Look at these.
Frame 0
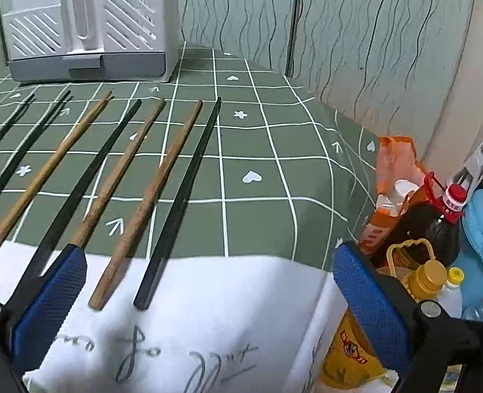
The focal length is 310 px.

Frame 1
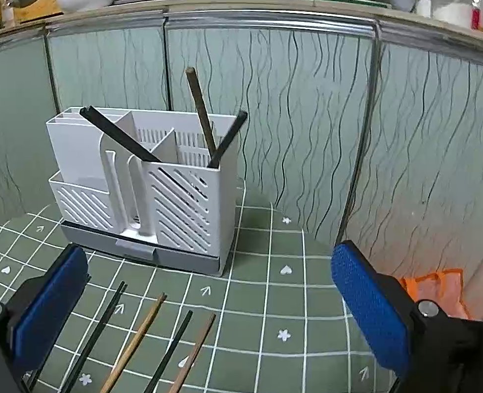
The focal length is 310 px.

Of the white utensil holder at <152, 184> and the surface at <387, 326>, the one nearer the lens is the surface at <387, 326>.
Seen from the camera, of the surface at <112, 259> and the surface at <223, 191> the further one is the surface at <112, 259>.
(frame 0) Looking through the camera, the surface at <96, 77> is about 13.1 in away.
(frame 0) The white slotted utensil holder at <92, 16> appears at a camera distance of 11.1 in.
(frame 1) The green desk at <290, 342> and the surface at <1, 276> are 15.8 in apart.
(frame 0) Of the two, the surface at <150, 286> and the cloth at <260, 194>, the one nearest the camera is the surface at <150, 286>.
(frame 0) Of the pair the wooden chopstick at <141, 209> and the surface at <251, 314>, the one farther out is the wooden chopstick at <141, 209>.
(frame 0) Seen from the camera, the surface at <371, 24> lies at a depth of 21.6 in.
